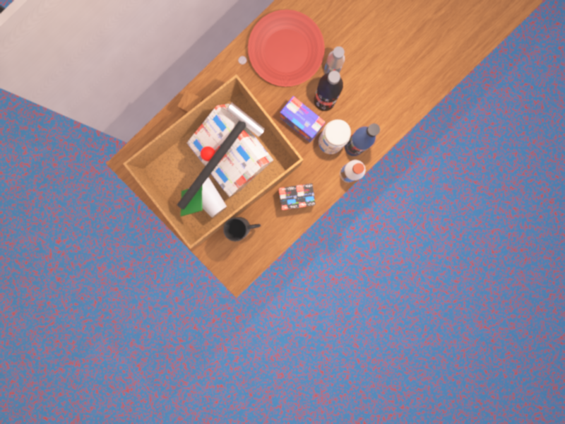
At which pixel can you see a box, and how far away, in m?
[237,156], 0.951 m

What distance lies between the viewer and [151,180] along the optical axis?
1.055 metres

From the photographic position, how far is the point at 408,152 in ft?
6.563

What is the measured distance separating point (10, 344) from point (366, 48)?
2.443 meters

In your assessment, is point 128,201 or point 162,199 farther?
point 128,201

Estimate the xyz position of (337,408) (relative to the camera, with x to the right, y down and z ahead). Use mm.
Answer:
(323, 1160, 2011)

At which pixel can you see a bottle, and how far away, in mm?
(335, 61), 951 mm

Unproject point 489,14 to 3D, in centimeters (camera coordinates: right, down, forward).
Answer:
(64.8, -61.7, 106.6)

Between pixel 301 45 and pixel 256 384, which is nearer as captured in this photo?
pixel 301 45

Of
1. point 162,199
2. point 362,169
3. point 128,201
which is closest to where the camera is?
point 362,169

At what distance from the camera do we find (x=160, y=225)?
1.996 metres

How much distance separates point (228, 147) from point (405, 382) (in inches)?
71.96

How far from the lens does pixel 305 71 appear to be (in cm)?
105.2

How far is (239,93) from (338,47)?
32.7 cm

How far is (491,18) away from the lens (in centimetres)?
106.6

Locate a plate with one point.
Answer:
[286,47]

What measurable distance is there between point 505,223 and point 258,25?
1.805 meters

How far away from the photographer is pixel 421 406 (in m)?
2.014

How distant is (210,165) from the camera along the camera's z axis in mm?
933

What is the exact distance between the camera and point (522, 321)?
2.013 m
